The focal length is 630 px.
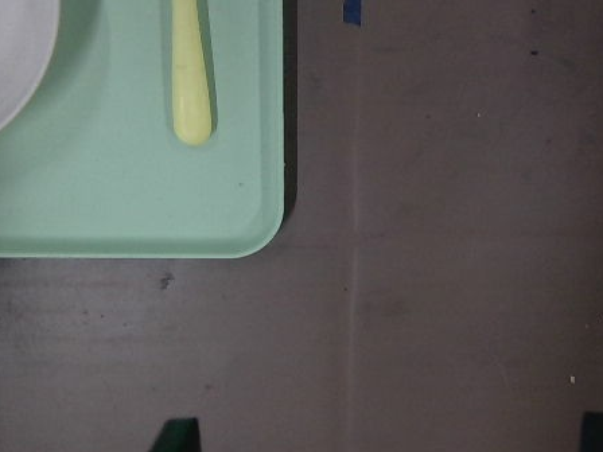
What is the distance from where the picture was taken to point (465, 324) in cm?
41.5

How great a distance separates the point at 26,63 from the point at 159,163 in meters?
0.092

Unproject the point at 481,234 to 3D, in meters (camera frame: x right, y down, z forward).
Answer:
(0.115, 0.006, 0.395)

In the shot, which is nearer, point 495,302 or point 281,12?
point 281,12

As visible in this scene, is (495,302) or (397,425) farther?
(397,425)

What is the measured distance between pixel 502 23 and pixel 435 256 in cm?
14.8

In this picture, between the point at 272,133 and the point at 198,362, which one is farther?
the point at 198,362

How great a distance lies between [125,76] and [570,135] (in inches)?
10.60

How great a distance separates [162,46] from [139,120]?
0.046 metres

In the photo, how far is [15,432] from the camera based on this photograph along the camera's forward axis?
0.447 meters

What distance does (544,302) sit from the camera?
1.339ft

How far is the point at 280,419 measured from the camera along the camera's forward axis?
0.440 metres

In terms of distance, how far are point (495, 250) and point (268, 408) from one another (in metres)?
0.188

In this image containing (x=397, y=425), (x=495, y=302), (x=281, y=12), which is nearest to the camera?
(x=281, y=12)

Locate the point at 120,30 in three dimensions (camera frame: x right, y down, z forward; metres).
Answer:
(-0.104, -0.113, 0.362)

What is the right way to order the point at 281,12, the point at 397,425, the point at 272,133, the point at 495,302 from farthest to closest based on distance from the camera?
the point at 397,425 → the point at 495,302 → the point at 272,133 → the point at 281,12

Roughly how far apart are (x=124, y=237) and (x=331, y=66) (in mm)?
167

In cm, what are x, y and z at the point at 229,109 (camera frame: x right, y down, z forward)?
(-4.3, -6.9, 37.3)

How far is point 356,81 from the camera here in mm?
367

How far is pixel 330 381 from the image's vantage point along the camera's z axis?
1.410 ft

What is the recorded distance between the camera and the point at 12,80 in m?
0.370

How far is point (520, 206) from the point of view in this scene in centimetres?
38.8

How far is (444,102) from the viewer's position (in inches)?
14.54
